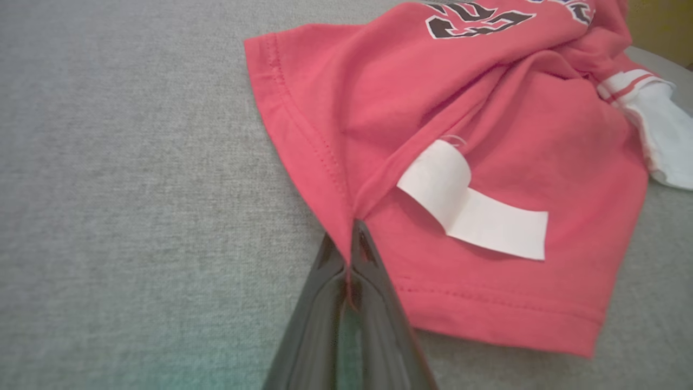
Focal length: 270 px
Which is nearer to us in this shot, the spot at pixel <208, 222> or the spot at pixel <561, 91>? Use a full sentence.
=> Between the spot at pixel <208, 222> and the spot at pixel <561, 91>, the one closer to the camera is the spot at pixel <208, 222>.
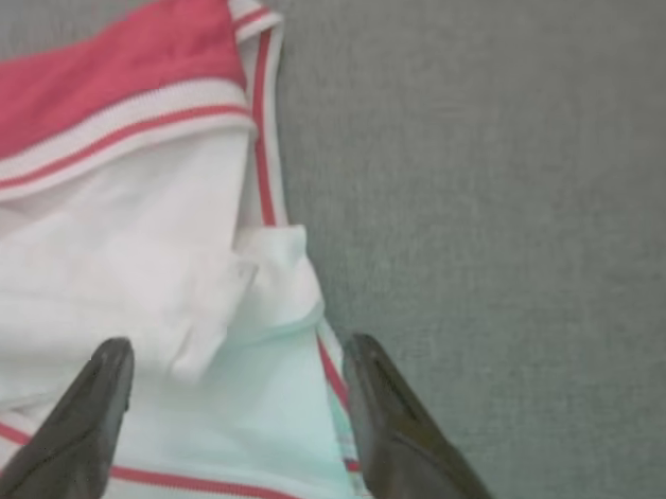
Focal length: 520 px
Which is nearer to us in this shot, the spot at pixel <1, 51> or the spot at pixel <421, 448>? Use a full sentence.
=> Between the spot at pixel <1, 51> and the spot at pixel <421, 448>, the one closer to the camera is the spot at pixel <421, 448>.
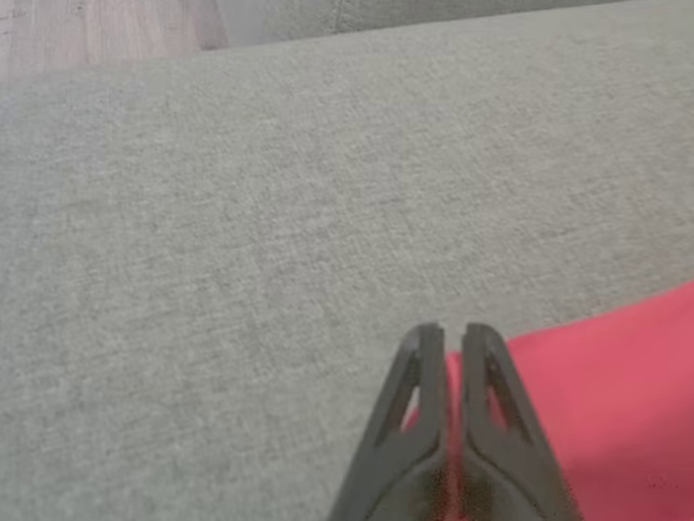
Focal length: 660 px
Which is nearer to us in this shot, the spot at pixel <368, 215> or the spot at pixel <493, 444>? Use a full sentence.
=> Between the spot at pixel <368, 215> and the spot at pixel <493, 444>, the one closer to the camera is the spot at pixel <493, 444>.
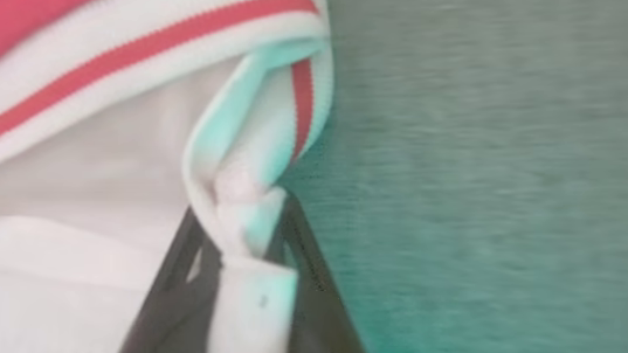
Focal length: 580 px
Which is nearer to us in this shot, the spot at pixel <178, 172> or the spot at pixel <615, 1>? Use a full sentence.
=> Between the spot at pixel <178, 172> and the spot at pixel <615, 1>, the one closer to the camera is the spot at pixel <178, 172>.
